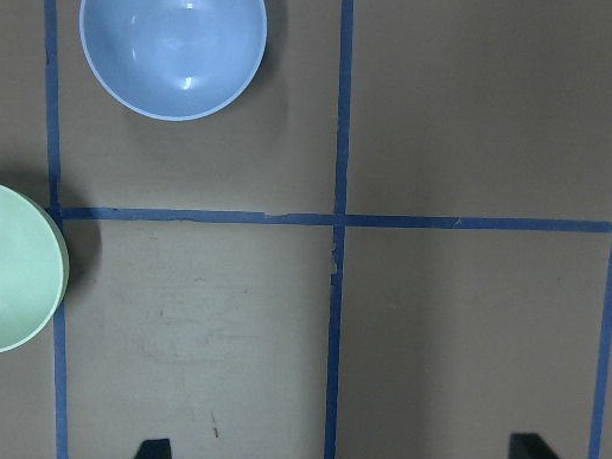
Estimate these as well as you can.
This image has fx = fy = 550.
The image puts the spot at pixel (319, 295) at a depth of 19 inches.
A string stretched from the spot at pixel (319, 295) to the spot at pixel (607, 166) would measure 10 inches.
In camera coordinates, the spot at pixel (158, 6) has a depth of 17 inches.
